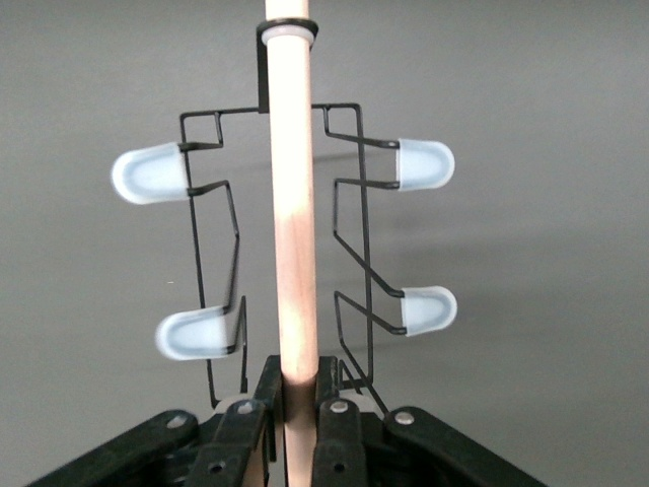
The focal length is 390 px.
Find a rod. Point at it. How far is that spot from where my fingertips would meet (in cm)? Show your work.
Where the fingertips would meet: at (302, 396), depth: about 16.4 cm
Rod: at (289, 63), depth: about 12.7 cm
Forward = object depth - fingertip depth = 12.7 - 16.4 = -3.7 cm
Right of the fingertips: about -0.2 cm
Down from the fingertips: about -12.2 cm
Straight-line distance = sqrt(forward^2 + right^2 + down^2) = sqrt((-3.7)^2 + (-0.2)^2 + (-12.2)^2) = 12.8 cm
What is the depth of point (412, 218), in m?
0.479
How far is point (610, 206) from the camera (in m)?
0.471
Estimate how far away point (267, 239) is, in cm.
48.9
